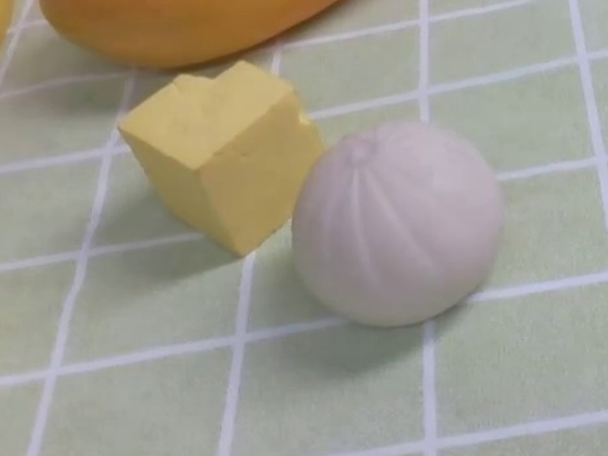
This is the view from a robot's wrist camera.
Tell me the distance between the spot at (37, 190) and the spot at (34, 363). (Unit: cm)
About 6.9cm
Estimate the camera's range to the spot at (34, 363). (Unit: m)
About 0.325m
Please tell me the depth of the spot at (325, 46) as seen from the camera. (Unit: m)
About 0.384m
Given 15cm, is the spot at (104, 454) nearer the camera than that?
No
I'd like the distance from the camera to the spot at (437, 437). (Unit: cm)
About 26.9cm
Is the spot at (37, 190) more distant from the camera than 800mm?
No
